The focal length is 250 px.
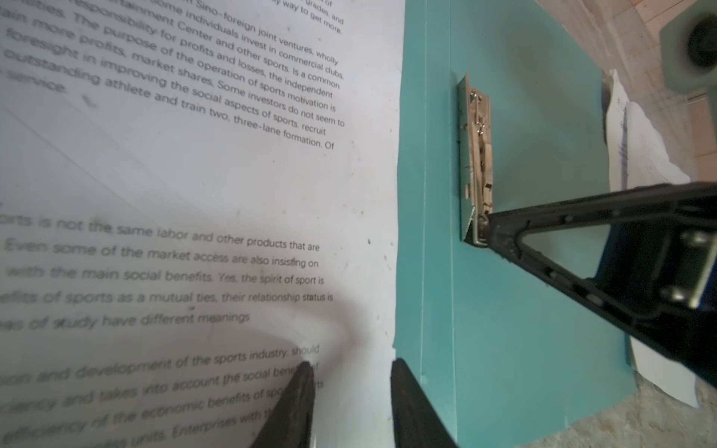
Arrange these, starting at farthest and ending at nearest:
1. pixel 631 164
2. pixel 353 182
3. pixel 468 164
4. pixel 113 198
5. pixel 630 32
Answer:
1. pixel 630 32
2. pixel 631 164
3. pixel 468 164
4. pixel 353 182
5. pixel 113 198

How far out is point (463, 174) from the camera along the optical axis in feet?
0.491

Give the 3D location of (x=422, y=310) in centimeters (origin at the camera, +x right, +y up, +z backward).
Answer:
(3.6, -3.8, -12.7)

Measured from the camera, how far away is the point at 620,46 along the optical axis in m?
0.332

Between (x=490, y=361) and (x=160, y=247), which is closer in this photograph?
(x=160, y=247)

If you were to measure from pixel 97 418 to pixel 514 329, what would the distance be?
19.7 cm

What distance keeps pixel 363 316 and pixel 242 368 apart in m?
0.050

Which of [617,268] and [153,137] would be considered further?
[617,268]

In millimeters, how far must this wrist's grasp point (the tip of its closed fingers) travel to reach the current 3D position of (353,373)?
13

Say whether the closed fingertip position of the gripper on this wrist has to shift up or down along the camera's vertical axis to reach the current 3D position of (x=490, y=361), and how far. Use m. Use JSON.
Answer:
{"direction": "down", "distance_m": 0.021}

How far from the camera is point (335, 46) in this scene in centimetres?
11.9

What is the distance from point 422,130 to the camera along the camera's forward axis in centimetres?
14.1

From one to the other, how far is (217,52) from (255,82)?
0.050 ft

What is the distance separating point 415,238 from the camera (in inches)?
5.12

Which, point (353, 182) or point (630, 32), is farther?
point (630, 32)

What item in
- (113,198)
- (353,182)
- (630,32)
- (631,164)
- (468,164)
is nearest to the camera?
(113,198)

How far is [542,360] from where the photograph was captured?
0.561 ft

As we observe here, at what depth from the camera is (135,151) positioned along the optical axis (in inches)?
3.15

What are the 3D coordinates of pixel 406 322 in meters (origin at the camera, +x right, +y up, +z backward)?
(0.027, -0.042, -0.122)

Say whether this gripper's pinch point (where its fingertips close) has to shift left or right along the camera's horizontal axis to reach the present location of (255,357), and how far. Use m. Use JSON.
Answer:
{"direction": "left", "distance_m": 0.034}

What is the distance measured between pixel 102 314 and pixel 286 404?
0.059 meters

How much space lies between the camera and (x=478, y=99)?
16.2 cm

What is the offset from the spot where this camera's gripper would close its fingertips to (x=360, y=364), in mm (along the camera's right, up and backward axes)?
(5, -3, -14)

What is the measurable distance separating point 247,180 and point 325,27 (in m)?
0.080

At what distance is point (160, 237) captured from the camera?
0.081 m

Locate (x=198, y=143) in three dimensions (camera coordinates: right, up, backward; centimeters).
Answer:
(-5.4, 2.9, -8.8)

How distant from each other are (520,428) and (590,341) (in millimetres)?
110
